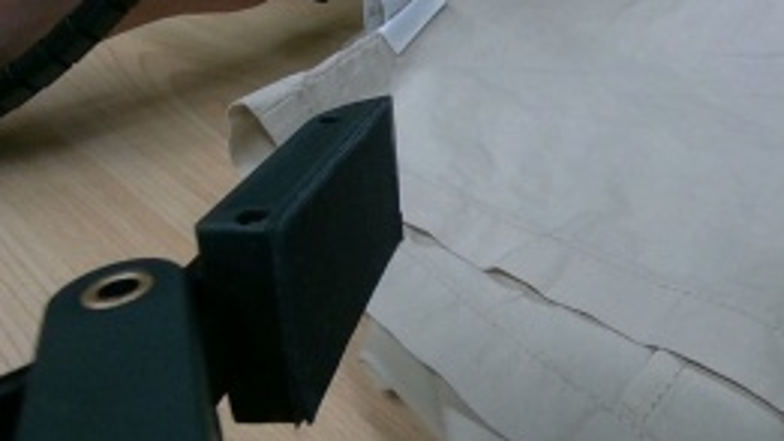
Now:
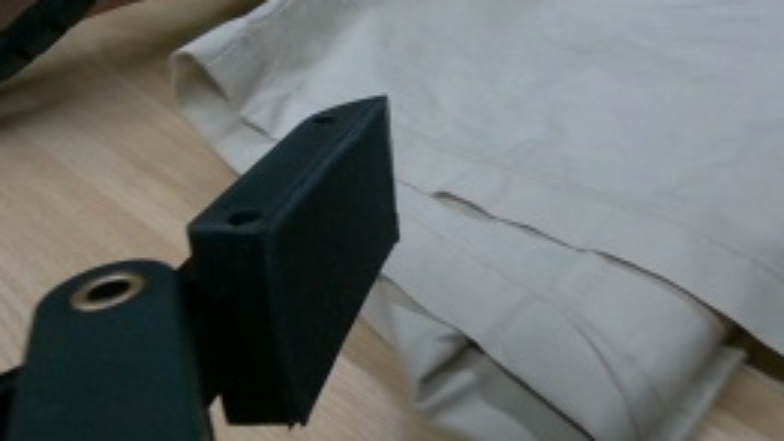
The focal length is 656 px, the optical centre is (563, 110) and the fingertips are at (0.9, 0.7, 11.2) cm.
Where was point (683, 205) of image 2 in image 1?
[758, 294]
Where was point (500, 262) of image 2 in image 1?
[560, 360]
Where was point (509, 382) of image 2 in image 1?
out of view
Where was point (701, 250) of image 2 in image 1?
[780, 350]
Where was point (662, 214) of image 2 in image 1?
[734, 305]
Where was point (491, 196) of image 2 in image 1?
[547, 276]
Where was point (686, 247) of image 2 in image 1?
[763, 346]
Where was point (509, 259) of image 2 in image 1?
[569, 357]
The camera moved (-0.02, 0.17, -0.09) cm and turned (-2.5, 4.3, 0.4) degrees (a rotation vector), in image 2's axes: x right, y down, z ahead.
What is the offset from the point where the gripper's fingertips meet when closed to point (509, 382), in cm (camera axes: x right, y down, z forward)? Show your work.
In image 1: out of view, so can't triangulate
Estimated depth ≈ 11.7 cm
Right of the camera = (x - centre x) * depth / focal length = (509 - 563) * 11.7 / 656 = -1.0 cm
Down from the camera = (y - centre y) * depth / focal length = (382 - 110) * 11.7 / 656 = 4.9 cm
Offset = (right, down, depth) - fingertips = (-1.0, 4.9, 11.7) - (0.9, 0.7, 11.2) = (-1.9, 4.2, 0.5) cm
Between the fingers? no
